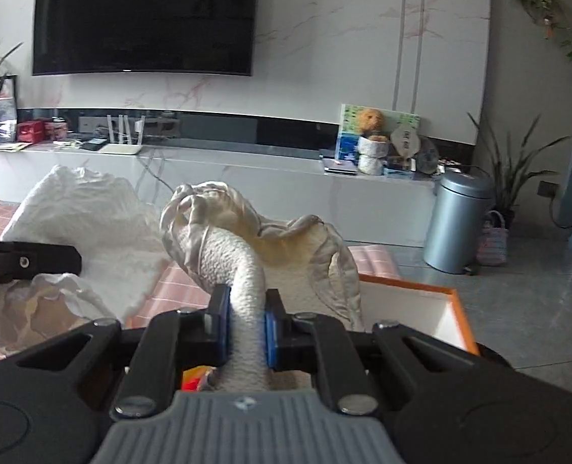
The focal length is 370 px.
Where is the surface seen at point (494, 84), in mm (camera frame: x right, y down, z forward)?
(1146, -763, 1712)

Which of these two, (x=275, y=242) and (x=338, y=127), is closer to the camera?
(x=275, y=242)

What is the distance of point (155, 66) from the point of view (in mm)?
1606

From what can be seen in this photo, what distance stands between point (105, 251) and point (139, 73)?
6.026 ft

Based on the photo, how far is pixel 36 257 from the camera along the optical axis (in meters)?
0.149

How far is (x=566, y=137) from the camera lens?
5.708 ft

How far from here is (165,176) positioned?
165.4 centimetres

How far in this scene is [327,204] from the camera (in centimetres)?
170.5

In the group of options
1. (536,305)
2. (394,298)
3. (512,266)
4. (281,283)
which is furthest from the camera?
(512,266)

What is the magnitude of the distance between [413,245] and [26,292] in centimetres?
179.4

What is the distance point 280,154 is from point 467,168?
39.20 inches

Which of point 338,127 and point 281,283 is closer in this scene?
point 281,283

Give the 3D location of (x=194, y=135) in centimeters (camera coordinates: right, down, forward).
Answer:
(-46.3, -49.1, 184.5)

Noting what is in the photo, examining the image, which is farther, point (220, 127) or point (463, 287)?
point (220, 127)

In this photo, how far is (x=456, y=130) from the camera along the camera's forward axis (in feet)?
5.926

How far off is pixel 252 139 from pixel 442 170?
3.155 feet

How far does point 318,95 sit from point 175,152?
743 mm

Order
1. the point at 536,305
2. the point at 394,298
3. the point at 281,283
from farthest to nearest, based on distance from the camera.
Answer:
the point at 536,305, the point at 394,298, the point at 281,283

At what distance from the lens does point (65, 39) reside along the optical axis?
59.96 inches

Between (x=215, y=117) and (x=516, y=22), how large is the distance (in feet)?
5.755

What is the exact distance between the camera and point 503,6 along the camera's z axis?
5.033 ft

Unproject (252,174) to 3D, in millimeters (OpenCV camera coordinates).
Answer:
(-148, -254, 1652)

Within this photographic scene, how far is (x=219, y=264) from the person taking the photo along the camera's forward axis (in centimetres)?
14.5
